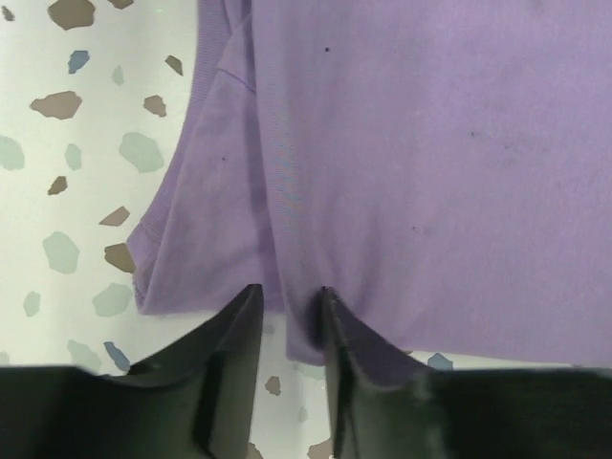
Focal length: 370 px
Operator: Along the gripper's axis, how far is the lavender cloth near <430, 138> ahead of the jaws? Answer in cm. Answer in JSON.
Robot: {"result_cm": 5.7}
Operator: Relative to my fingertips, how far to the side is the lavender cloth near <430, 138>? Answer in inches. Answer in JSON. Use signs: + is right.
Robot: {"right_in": 2.4}
